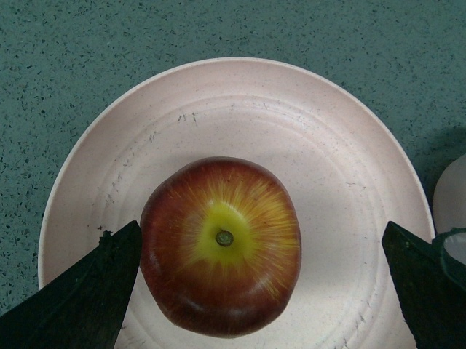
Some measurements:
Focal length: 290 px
Prompt: In the picture, does the path from the apple at x=220, y=257 to the plate at x=269, y=113 go down or up?
A) down
B) up
Response: B) up

Prompt: On which side of the apple at x=220, y=257 does the gripper appear in the picture, right or left?
A) right
B) left
Response: A) right

Prompt: If someone dragged the apple at x=220, y=257 to the plate at x=269, y=113, would that drag bring the object closer to the camera or farther from it?
A) closer
B) farther
Response: B) farther

Prompt: So in this frame, is the plate at x=269, y=113 off to the right or the left of the gripper?
A) left
B) right
Response: B) right

